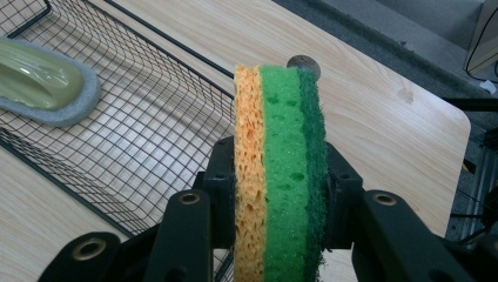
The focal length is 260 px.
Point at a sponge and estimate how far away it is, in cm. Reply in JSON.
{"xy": [281, 147], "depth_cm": 7.7}
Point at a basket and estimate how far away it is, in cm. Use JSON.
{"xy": [121, 160], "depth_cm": 27.9}
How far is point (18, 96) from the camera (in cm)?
26.1
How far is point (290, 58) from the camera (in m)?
0.363
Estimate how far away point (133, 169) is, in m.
0.277
